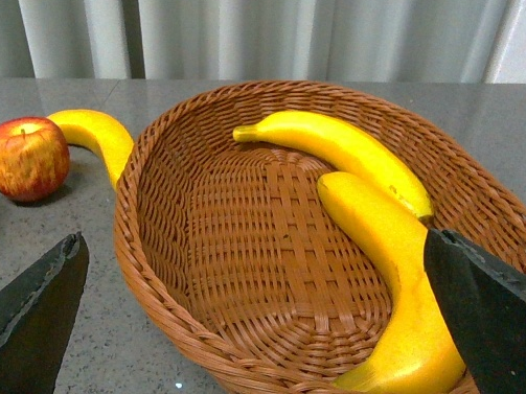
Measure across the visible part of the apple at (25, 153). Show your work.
True size ≈ 7.4 cm
Endpoints: (14, 119), (40, 198)
Size in the image = √((40 - 14)² + (198 - 119)²) = 83 px
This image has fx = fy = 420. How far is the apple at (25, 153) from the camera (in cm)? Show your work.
Distance = focal length · true size / size in the image = 420 · 7.4 / 83 = 37.4 cm
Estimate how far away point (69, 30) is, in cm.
64.4
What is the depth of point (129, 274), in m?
0.211
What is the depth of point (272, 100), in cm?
43.4
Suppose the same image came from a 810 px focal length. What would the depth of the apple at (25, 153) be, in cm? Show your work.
Distance = focal length · true size / size in the image = 810 · 7.4 / 83 = 72.2 cm
